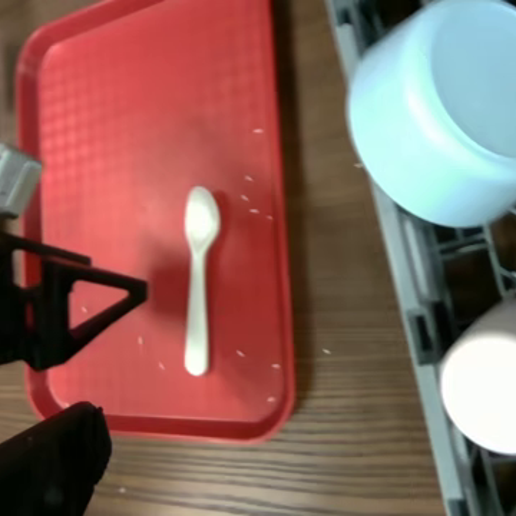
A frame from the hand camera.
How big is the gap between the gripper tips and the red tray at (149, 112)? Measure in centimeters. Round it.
41
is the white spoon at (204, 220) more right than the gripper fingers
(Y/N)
N
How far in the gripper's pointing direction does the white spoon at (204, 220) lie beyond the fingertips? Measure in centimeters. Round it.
30
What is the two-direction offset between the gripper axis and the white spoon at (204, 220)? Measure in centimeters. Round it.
9 to the left / 6 down
